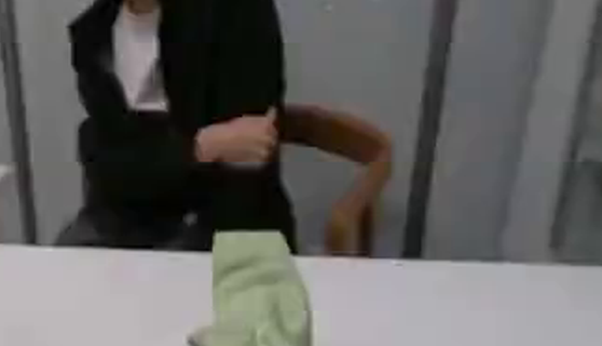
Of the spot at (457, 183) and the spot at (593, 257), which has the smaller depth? the spot at (593, 257)
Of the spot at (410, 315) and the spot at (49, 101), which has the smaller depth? the spot at (410, 315)
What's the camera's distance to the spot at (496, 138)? roughly 197cm
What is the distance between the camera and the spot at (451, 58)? roughly 190cm
